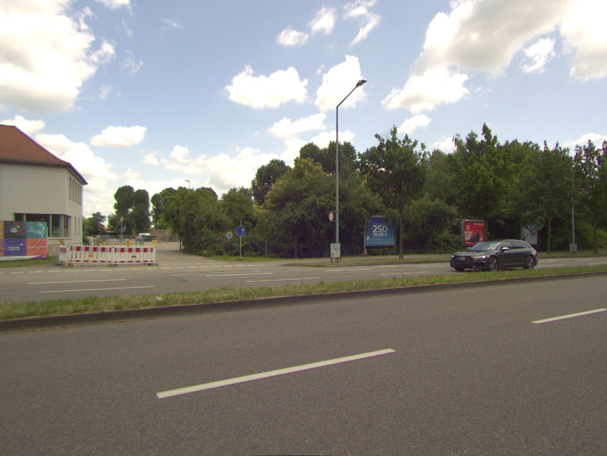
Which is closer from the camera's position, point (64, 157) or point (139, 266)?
point (139, 266)

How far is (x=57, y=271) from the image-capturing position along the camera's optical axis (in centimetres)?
1524

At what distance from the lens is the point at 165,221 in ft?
158

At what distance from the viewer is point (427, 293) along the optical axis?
871 cm

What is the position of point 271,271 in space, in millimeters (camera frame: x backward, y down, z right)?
(-15610, 1738, -1360)

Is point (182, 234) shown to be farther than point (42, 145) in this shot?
Yes

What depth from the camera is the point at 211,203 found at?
38.0m

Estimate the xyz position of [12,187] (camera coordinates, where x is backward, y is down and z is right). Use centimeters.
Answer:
(-3311, -348, -2624)

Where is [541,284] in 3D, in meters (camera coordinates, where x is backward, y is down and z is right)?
(-10.83, 1.54, 6.81)

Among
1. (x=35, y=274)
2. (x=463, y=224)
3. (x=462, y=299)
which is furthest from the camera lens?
(x=463, y=224)

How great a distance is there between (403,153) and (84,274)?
20263 mm

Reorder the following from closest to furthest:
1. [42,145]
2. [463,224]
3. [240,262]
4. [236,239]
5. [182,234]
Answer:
1. [240,262]
2. [236,239]
3. [42,145]
4. [463,224]
5. [182,234]

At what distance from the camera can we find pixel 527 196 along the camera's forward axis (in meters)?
36.9

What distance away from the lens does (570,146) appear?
4103cm

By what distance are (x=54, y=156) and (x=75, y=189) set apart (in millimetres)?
8285

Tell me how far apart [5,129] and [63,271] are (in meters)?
32.0

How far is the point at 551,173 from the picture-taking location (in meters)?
37.1

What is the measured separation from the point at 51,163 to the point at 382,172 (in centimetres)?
3025

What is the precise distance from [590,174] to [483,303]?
4264 centimetres

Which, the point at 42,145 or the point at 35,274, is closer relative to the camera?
the point at 35,274

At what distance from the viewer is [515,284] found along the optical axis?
10648mm

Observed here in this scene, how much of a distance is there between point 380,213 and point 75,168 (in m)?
31.9

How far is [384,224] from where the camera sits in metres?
36.9
